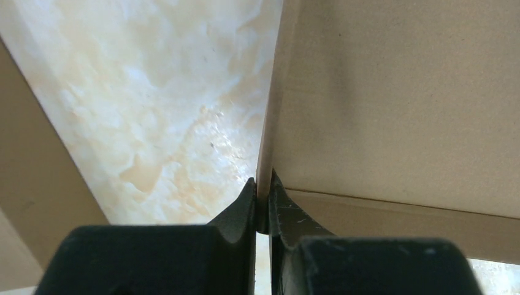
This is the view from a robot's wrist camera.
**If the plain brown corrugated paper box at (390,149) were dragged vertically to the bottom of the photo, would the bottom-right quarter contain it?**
Yes.

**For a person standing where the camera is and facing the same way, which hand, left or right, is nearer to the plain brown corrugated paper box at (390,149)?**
Right.

